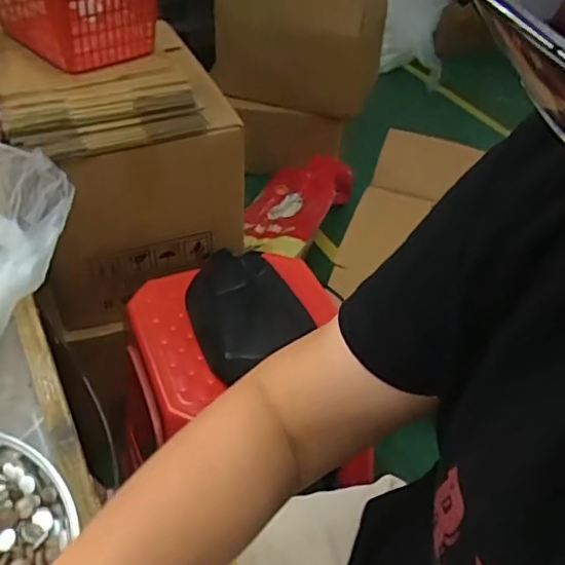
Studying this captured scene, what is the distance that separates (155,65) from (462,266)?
0.678 meters

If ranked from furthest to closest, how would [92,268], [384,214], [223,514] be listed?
[384,214]
[92,268]
[223,514]

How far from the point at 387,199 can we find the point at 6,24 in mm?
855

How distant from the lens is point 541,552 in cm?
24.9

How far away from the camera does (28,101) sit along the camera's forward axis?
0.743 meters

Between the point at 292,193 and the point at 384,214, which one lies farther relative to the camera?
the point at 292,193

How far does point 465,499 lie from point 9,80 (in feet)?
2.314

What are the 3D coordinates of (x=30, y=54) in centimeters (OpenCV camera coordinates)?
(-34.5, -31.2, 82.1)

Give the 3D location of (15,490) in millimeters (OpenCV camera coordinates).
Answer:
(-191, 149, 430)

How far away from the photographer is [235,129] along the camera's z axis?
86.7 cm

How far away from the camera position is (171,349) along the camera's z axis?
795mm

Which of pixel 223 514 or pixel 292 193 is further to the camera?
pixel 292 193

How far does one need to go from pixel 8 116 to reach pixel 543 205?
2.191ft

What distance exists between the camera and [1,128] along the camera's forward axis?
720 mm

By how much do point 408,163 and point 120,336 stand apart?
2.613 ft

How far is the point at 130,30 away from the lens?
813 millimetres

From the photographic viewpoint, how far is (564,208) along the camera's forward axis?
0.815 feet

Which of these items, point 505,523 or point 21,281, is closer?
point 505,523

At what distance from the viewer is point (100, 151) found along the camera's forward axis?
78.1 centimetres

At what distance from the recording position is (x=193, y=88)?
818 millimetres

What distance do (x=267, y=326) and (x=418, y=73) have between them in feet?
6.549

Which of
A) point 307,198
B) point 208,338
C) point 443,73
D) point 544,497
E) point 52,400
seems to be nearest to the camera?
point 544,497

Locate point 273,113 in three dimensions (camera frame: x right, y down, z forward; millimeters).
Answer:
(-25, -493, 1748)
